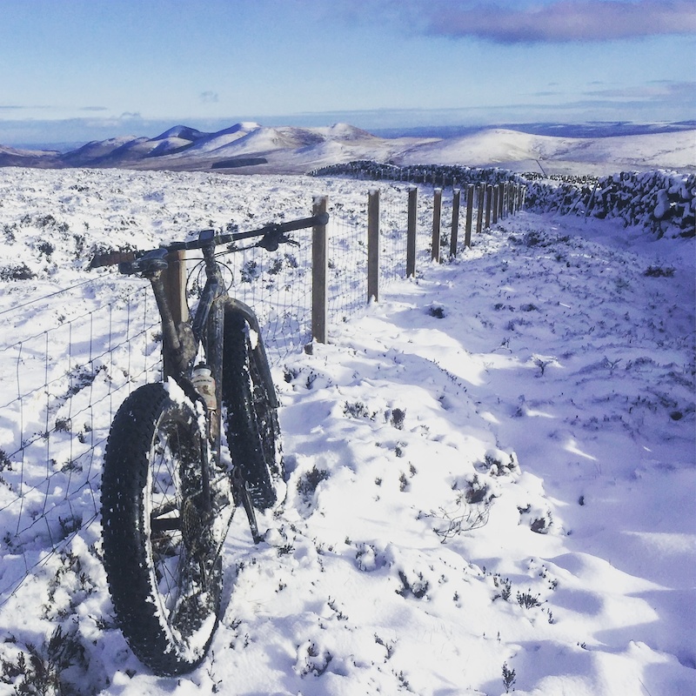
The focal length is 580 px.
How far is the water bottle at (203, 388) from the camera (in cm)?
309.0
